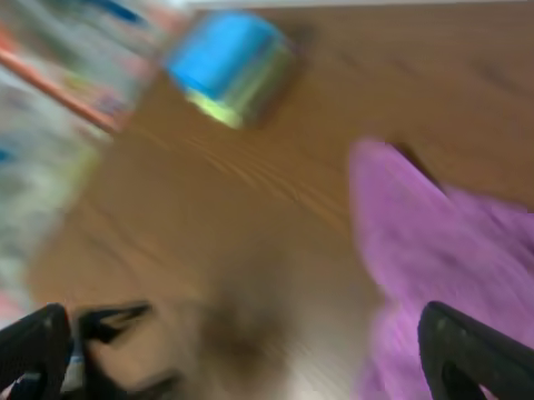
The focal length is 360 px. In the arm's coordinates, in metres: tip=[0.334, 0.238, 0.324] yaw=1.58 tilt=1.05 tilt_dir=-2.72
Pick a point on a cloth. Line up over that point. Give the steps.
Cloth: at (458, 249)
Going straight down, the gripper lands at: (441, 375)
Gap right in the picture ~ 0.043 m
Gap up in the picture ~ 0.115 m
Picture right, in the arm's axes = (cos(yaw), sin(yaw)) = (cos(1.58), sin(1.58)) = (-0.009, 1.000)
Picture up, in the arm's axes = (-sin(yaw), cos(yaw)) = (-1.000, -0.009)
Move = gap right * picture right + gap up * picture up = 0.043 * (-0.009, 1.000) + 0.115 * (-1.000, -0.009) = (-0.115, 0.042) m
Goal = tip + move = (0.334, 0.238) + (-0.115, 0.042) = (0.219, 0.280) m
Distance to move = sqrt((-0.115)**2 + 0.042**2) = 0.122 m
Already lined up (within 0.02 m)? 0.122 >= 0.02, so no
